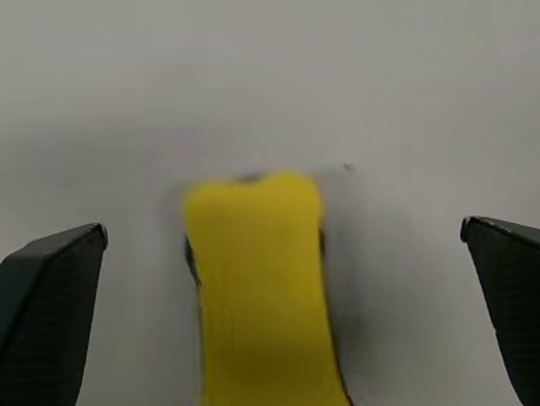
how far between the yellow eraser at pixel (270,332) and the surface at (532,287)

~5.5 centimetres

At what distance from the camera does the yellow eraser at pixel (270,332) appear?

~12.1 centimetres

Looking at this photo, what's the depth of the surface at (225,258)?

~12.6 centimetres

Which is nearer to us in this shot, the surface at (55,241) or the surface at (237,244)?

the surface at (55,241)

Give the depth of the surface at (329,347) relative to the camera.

~12.0 centimetres

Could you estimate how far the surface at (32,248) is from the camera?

~8.0 centimetres

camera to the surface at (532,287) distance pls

~8.5 centimetres

